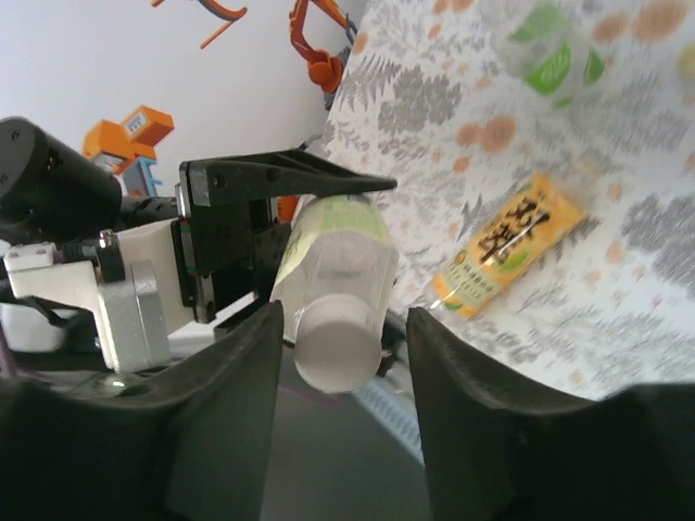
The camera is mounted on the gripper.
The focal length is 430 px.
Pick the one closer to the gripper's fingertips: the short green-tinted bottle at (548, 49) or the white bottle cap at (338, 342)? the white bottle cap
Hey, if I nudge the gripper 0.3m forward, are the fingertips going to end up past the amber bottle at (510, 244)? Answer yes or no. yes
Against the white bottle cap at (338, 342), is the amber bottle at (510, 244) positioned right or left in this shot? right
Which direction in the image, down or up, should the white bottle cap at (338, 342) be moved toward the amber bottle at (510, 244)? up
